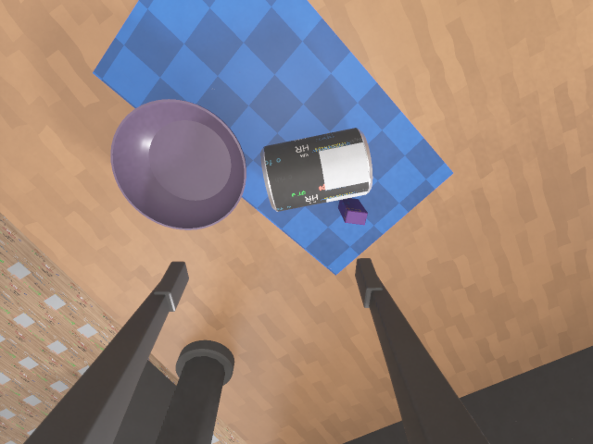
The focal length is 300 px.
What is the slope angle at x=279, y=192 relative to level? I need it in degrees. 10
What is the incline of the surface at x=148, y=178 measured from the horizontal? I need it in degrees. 45
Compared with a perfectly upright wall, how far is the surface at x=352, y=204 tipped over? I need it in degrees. 0
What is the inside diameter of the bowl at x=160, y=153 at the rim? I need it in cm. 13.6
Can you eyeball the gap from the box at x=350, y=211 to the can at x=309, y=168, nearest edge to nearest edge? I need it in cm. 1.2
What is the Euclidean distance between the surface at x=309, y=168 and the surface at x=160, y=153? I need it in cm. 18.1
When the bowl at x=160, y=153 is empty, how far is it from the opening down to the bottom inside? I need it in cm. 4.0
